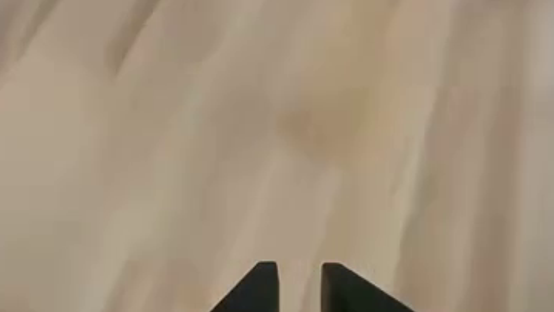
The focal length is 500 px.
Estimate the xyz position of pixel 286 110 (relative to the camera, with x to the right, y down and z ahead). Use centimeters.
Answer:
(0.5, -2.5, 28.2)

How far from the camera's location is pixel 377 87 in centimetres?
31.4

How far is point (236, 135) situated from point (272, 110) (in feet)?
0.090

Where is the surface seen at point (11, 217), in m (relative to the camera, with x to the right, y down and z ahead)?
(-0.113, 0.026, 0.207)

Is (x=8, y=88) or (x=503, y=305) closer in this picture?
(x=8, y=88)

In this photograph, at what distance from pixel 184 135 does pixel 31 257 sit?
9.2 cm

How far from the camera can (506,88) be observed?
361mm

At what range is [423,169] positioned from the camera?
304 mm

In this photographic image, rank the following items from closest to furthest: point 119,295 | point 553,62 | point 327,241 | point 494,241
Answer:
point 119,295, point 327,241, point 494,241, point 553,62

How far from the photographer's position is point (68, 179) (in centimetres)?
22.2

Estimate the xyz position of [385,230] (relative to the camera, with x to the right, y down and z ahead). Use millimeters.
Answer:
(59, 42, 277)

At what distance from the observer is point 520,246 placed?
1.021 ft

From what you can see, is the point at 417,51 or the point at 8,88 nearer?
the point at 8,88

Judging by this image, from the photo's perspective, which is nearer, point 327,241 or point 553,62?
point 327,241

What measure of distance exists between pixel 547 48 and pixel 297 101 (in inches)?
8.99

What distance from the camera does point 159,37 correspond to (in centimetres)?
26.8

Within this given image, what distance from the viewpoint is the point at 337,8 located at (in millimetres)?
326

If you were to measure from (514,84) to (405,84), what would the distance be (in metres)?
0.097

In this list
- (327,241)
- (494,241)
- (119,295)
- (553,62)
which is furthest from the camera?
(553,62)

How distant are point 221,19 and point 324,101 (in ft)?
0.245

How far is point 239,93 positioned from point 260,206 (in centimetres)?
6.4

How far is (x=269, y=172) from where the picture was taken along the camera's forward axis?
263mm

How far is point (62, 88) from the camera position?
237mm
